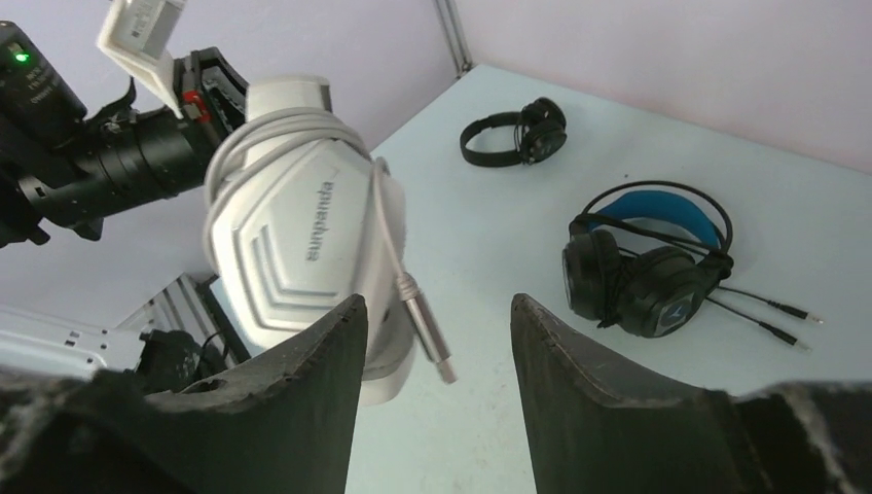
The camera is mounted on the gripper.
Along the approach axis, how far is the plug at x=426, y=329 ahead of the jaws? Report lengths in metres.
0.021 metres along the approach axis.
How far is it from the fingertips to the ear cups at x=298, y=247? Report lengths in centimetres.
8.0 centimetres from the fingertips.
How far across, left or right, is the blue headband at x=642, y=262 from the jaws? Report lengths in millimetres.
Probably 206 millimetres to the right.
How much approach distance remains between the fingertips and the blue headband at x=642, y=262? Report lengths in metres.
0.191 metres more.
